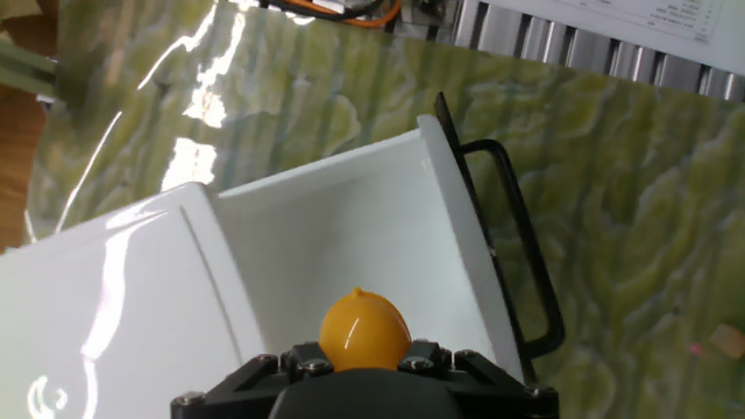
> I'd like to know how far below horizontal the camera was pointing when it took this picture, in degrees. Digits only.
86
